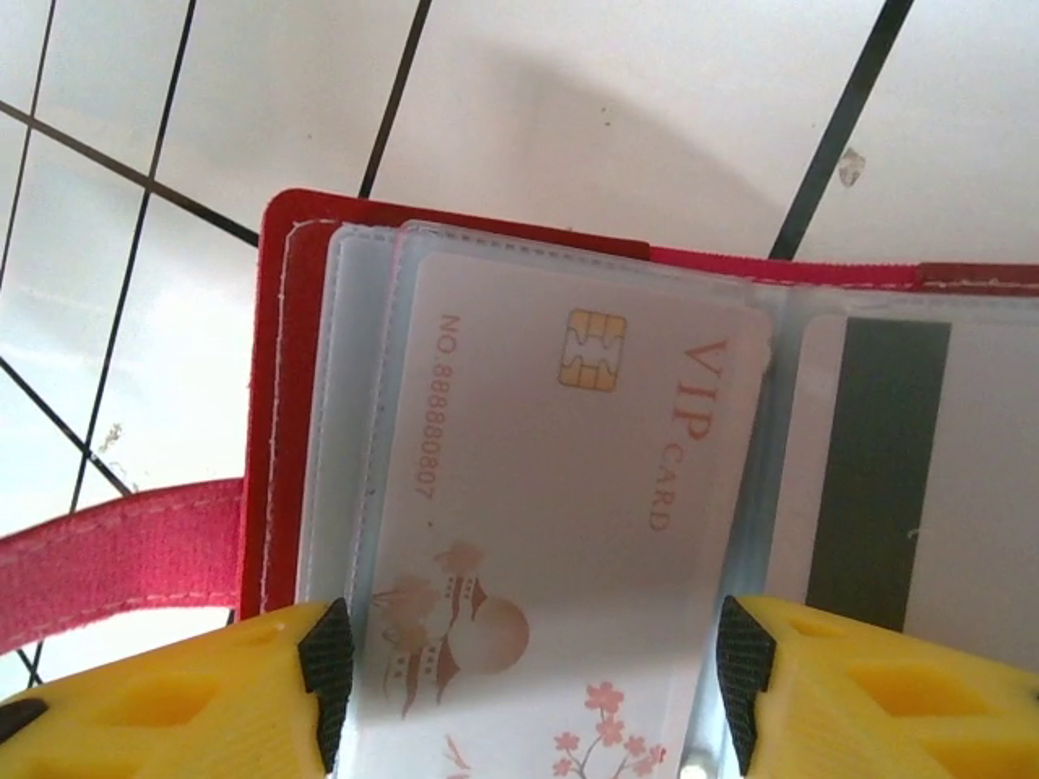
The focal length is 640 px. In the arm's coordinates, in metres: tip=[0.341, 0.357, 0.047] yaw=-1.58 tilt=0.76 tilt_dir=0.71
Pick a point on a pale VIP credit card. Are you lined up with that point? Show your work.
Pale VIP credit card: pixel (536, 489)
Spot straight below the gripper: (533, 632)
Error right in the image ≈ 0.004 m
Error up in the image ≈ 0.021 m
Image right, in the arm's axes = (cos(yaw), sin(yaw)) = (cos(-1.58), sin(-1.58)) = (-0.009, -1.000)
Image up, in the arm's axes = (-sin(yaw), cos(yaw)) = (1.000, -0.009)
Move = error right × image right + error up × image up = 0.004 × (-0.009, -1.000) + 0.021 × (1.000, -0.009) = (0.021, -0.004) m
New position = tip + move = (0.341, 0.357) + (0.021, -0.004) = (0.362, 0.353) m
Distance to move = √(0.021² + (-0.004)²) = 0.021 m
Lined up (within 0.02 m)? 0.021 ≥ 0.02, so no
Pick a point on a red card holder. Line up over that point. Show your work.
Red card holder: pixel (273, 408)
Spot straight below the gripper: (533, 632)
Error right in the image ≈ -0.026 m
Error up in the image ≈ 0.033 m
Image right, in the arm's axes = (cos(yaw), sin(yaw)) = (cos(-1.58), sin(-1.58)) = (-0.009, -1.000)
Image up, in the arm's axes = (-sin(yaw), cos(yaw)) = (1.000, -0.009)
Move = error right × image right + error up × image up = -0.026 × (-0.009, -1.000) + 0.033 × (1.000, -0.009) = (0.033, 0.026) m
New position = tip + move = (0.341, 0.357) + (0.033, 0.026) = (0.374, 0.383) m
Distance to move = √(0.033² + 0.026²) = 0.042 m
Lined up already (within 0.02 m)? 0.042 ≥ 0.02, so no
